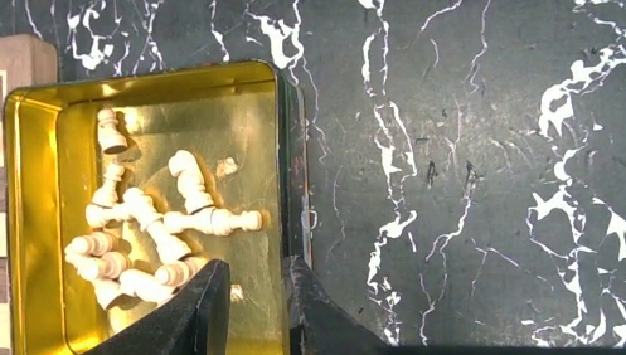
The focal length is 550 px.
1. I'd like to know the distance between point 127,247 and point 368,194. Give it in metres.
0.156 meters
2. I'd like the distance from the camera to point 568,309. Give it in metres.
0.293 meters
3. From the camera's viewpoint, is point 586,38 closer in than point 78,301? Write 1 for yes and 0 for no.
1
